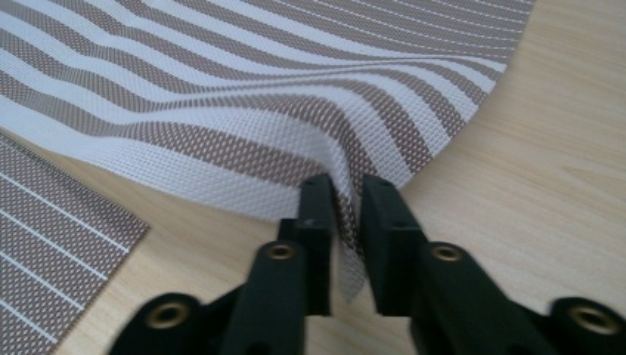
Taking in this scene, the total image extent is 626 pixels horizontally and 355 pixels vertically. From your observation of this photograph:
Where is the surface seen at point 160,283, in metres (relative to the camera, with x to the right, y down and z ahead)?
(-0.063, 0.044, 0.132)

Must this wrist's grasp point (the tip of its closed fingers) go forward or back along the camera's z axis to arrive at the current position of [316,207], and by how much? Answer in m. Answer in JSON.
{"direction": "back", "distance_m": 0.030}

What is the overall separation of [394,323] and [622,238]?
0.10 meters

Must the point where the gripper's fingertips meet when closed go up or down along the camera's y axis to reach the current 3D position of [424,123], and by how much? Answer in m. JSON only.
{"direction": "up", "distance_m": 0.030}

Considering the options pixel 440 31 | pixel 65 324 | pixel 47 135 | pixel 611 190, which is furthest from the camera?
pixel 440 31

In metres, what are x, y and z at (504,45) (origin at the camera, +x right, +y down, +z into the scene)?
(0.115, -0.079, 0.190)

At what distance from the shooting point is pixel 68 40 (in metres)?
0.21

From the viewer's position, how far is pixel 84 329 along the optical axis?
4.87 inches

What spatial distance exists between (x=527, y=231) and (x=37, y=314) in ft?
0.67

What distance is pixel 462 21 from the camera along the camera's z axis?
0.667 feet

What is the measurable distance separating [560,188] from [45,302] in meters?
0.23

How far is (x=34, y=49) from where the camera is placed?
204 millimetres

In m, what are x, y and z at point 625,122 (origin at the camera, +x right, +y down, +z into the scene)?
(0.160, -0.028, 0.164)

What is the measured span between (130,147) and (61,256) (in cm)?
5.5

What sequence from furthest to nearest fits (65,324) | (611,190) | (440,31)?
(440,31), (611,190), (65,324)

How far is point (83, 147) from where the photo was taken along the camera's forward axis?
0.16m

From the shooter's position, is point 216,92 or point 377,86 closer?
point 377,86

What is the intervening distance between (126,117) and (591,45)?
272 millimetres

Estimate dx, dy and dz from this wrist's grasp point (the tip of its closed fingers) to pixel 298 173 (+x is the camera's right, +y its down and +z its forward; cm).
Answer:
(-1.4, -0.8, 0.8)

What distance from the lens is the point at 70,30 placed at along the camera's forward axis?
21.2cm

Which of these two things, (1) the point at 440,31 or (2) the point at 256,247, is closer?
(2) the point at 256,247

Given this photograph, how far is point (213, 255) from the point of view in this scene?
5.37 inches

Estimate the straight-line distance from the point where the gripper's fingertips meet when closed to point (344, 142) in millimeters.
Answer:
22

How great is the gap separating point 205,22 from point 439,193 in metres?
0.18

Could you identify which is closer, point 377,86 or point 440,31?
point 377,86

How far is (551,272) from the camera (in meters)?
0.13

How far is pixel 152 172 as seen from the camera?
135 millimetres
